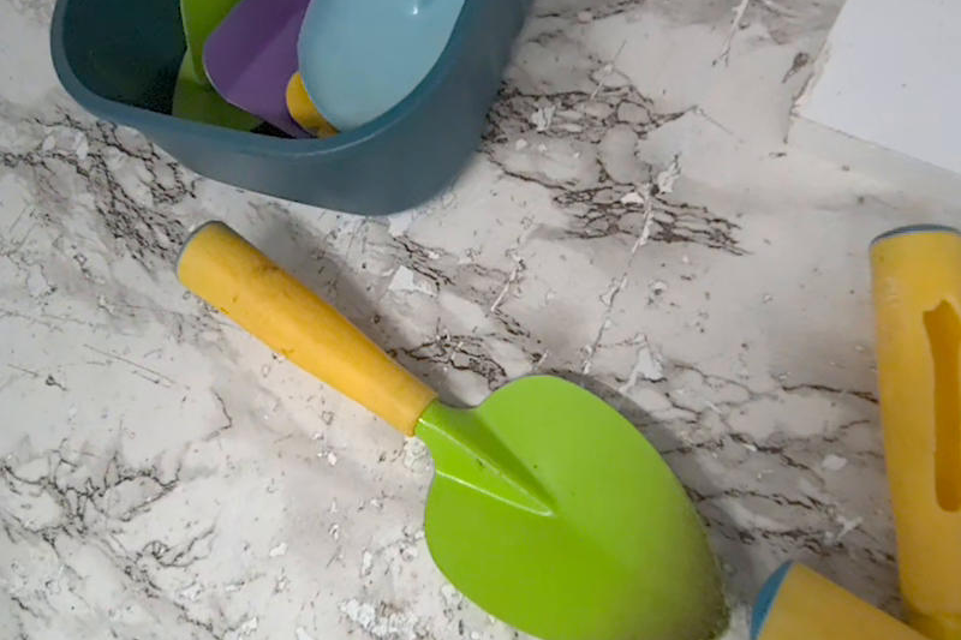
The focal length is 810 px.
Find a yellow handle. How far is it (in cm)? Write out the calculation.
Position in the image: (228, 270)
Opposite edges: (187, 242), (419, 416)
Span in the image = sqrt((419 - 187)^2 + (416 - 242)^2) = 290 px
Physical span: about 9.8 cm
Depth = focal length * physical span / span in the image = 810 * 9.8 / 290 = 27.4 cm
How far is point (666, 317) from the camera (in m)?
0.275
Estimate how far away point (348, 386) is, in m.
0.272
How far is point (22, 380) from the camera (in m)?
0.326
